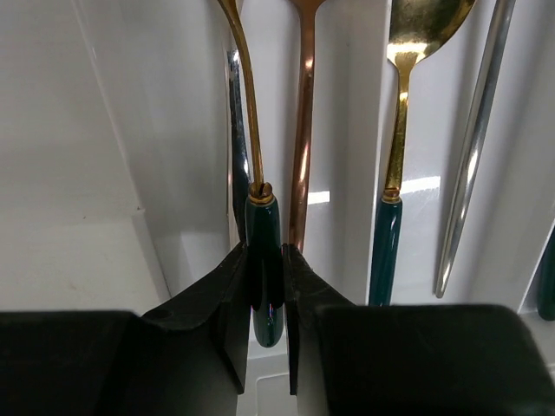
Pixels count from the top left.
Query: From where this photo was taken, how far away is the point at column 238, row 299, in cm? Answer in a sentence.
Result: The point at column 238, row 299 has a depth from the camera of 10.4cm.
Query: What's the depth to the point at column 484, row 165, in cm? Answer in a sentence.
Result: The camera is separated from the point at column 484, row 165 by 15.5cm.
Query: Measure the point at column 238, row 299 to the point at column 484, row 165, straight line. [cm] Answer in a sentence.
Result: Going straight from the point at column 238, row 299 to the point at column 484, row 165 covers 12.8cm.
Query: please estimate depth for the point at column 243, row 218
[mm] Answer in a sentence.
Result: The point at column 243, row 218 is at a depth of 144mm.
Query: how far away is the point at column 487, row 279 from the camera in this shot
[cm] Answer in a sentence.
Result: The estimated depth of the point at column 487, row 279 from the camera is 19.3cm.
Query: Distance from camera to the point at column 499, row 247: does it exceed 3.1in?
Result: Yes
